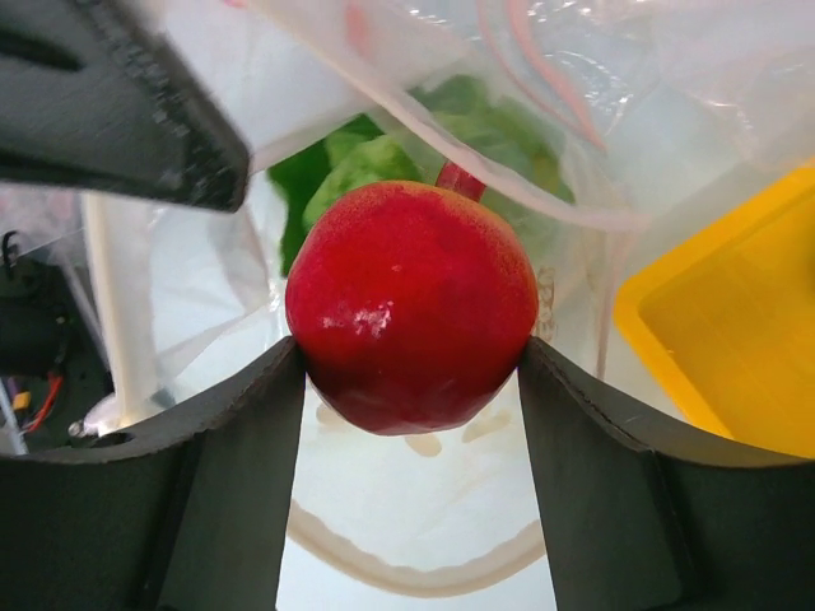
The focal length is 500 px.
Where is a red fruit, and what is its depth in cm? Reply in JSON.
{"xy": [411, 293], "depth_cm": 13.1}
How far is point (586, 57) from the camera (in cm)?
31.1
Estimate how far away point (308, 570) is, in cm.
35.1
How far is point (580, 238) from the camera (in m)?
0.317
